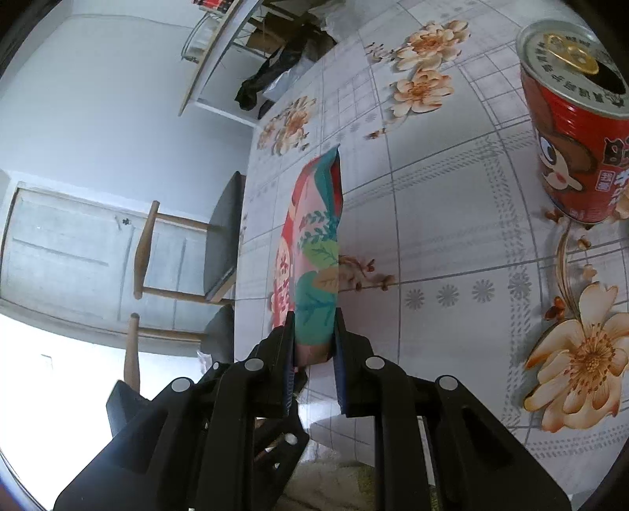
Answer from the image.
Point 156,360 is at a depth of 110.2 cm.
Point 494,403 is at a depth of 9.0 cm.
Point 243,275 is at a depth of 38.6 cm.
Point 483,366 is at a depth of 10.3 cm.
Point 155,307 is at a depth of 127.5 cm.
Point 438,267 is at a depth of 14.4 cm.
